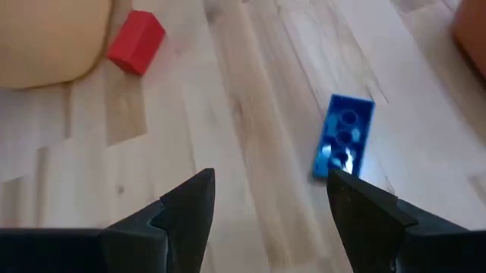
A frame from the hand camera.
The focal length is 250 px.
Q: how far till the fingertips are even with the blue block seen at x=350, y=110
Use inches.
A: 3.4 inches
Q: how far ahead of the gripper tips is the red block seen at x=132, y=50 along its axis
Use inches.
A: 6.6 inches
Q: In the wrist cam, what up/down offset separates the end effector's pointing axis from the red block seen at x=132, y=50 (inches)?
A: up: 2.0 inches
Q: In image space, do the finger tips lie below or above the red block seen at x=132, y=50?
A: below
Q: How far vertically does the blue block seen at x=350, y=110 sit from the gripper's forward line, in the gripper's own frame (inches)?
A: up: 0.4 inches
